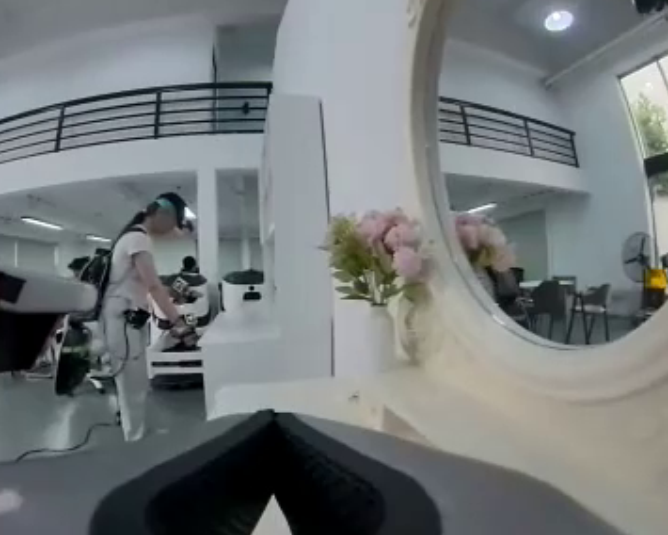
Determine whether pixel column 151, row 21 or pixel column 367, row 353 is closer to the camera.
Pixel column 367, row 353
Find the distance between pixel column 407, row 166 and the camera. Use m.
About 0.54 m
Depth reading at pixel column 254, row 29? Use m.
About 3.62 m
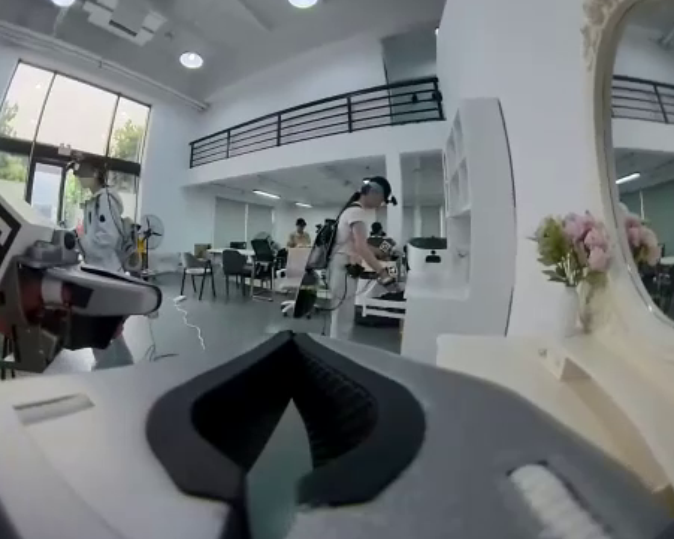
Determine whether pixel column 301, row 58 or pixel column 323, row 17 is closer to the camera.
Pixel column 323, row 17
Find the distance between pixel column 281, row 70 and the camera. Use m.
About 3.55 m
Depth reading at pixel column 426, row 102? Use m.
About 2.96 m
